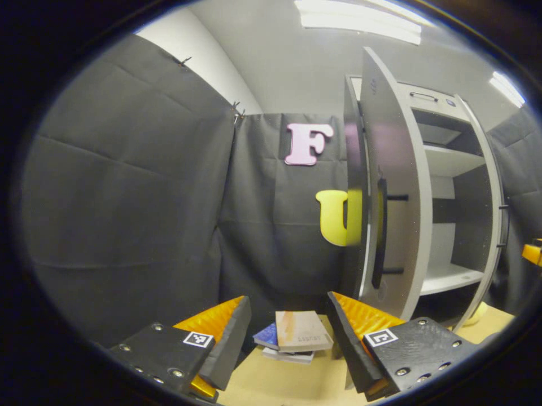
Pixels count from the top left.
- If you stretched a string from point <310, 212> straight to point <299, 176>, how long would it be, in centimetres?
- 23.5 centimetres.
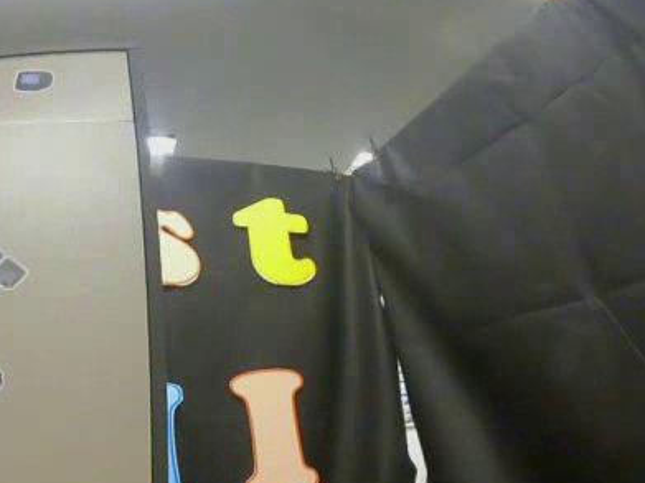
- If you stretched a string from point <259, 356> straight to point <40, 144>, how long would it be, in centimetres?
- 68.6 centimetres.
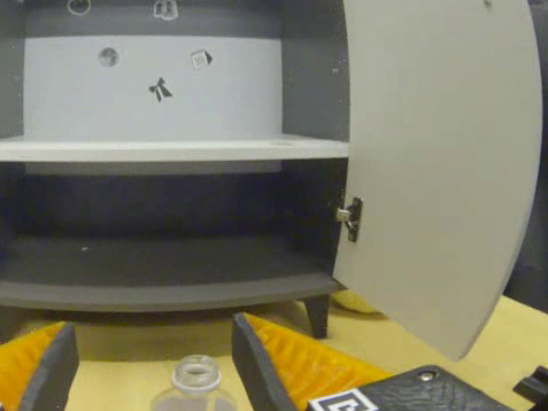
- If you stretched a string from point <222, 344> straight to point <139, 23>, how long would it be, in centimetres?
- 64.8 centimetres.
